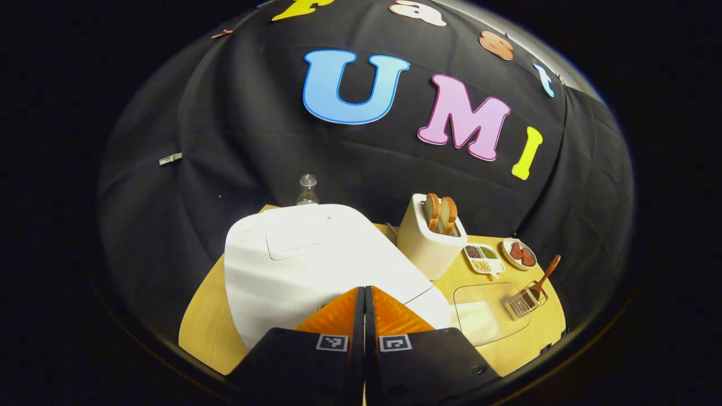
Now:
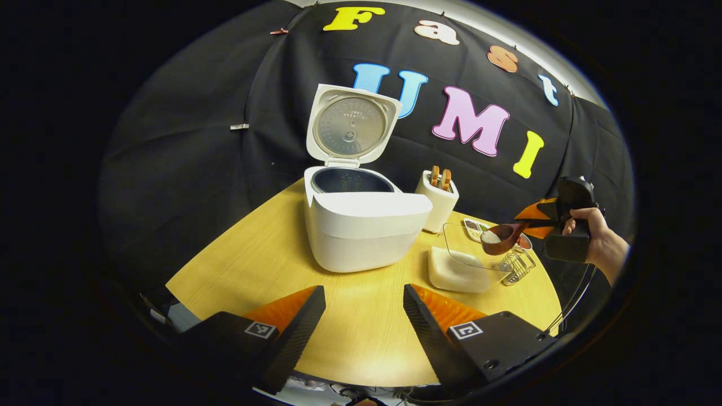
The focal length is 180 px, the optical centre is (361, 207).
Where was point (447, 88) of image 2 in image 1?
[435, 76]
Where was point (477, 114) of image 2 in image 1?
[474, 109]
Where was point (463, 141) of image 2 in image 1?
[458, 145]
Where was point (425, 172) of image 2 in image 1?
[416, 199]
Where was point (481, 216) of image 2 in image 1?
[480, 230]
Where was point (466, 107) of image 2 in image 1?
[461, 101]
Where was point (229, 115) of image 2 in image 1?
[157, 147]
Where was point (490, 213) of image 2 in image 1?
[489, 222]
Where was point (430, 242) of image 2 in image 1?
hidden
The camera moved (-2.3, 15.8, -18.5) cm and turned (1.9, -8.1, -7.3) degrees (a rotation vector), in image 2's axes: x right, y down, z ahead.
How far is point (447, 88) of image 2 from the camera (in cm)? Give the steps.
In image 1: (435, 76)
Lens distortion: too large to triangulate
Depth by eye ≈ 55.5 cm
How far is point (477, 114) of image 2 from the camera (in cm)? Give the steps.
In image 1: (474, 109)
Lens distortion: too large to triangulate
Depth by eye ≈ 58.3 cm
